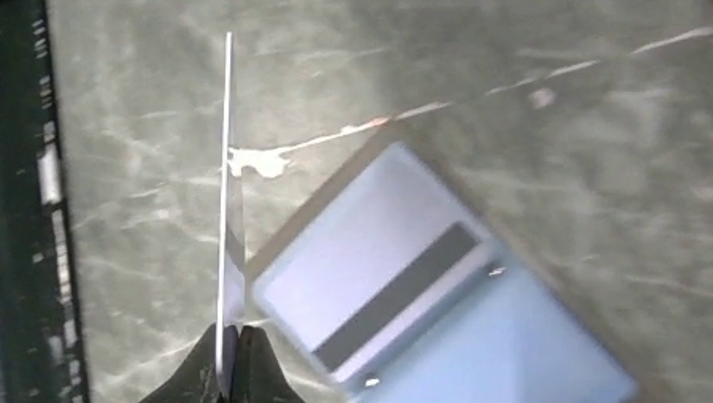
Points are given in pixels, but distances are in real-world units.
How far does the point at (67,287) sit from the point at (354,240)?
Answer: around 7.2 in
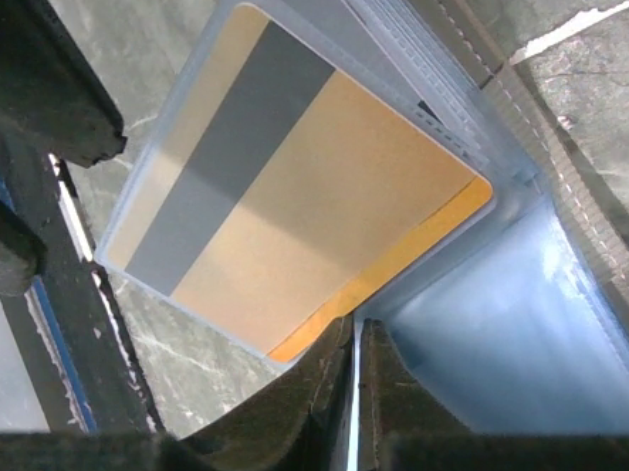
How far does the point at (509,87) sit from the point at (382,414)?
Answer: around 2.6 in
